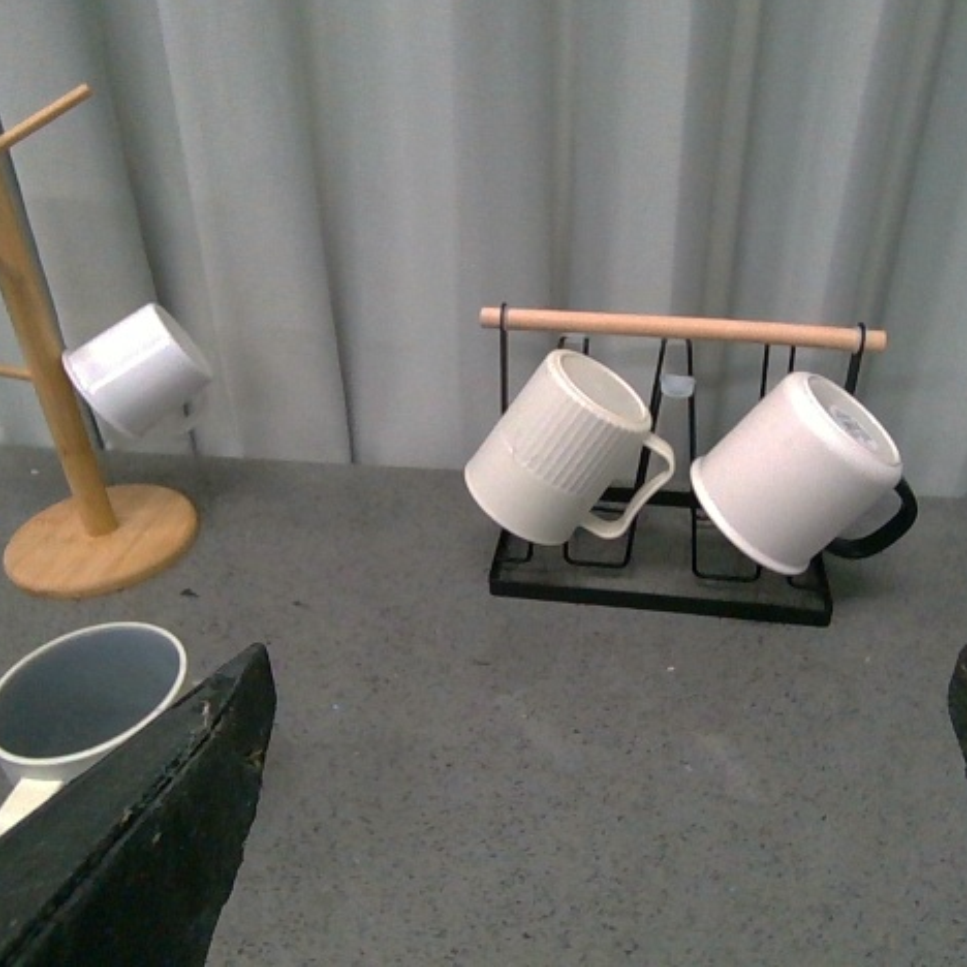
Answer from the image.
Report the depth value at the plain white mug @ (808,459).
44.7 centimetres
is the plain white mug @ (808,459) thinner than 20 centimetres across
yes
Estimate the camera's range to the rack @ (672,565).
58.3 centimetres
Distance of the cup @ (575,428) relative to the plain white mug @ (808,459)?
12.9 centimetres
